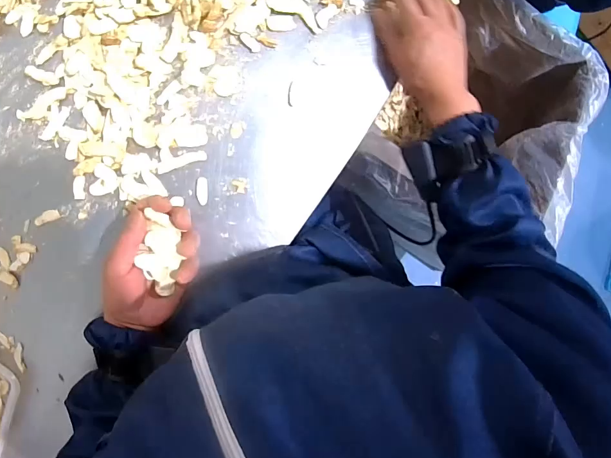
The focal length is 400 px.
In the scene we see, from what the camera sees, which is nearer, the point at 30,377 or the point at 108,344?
the point at 108,344

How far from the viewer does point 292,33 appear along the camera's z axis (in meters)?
0.402

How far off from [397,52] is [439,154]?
0.388ft

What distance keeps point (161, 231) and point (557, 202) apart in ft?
1.870

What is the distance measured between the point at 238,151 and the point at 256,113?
46 mm

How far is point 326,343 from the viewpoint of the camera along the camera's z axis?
23.2 centimetres

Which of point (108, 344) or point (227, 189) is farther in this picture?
point (227, 189)

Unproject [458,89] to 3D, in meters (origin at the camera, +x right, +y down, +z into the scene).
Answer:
(0.171, -0.143, 0.385)

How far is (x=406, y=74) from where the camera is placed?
0.403 metres

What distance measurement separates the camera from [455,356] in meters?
0.196

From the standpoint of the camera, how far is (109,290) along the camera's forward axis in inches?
13.70

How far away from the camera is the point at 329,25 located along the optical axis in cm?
40.7

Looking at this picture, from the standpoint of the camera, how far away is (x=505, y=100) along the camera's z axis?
32.65 inches

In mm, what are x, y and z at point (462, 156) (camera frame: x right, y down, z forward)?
(165, -71, 382)

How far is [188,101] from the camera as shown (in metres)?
0.393

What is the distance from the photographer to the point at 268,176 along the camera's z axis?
1.378ft

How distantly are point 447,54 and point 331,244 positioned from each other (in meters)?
0.245

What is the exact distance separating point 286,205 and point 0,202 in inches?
13.37

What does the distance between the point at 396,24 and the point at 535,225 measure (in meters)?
0.256

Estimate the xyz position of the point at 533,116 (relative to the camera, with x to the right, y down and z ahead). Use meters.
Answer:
(0.569, -0.251, 0.819)
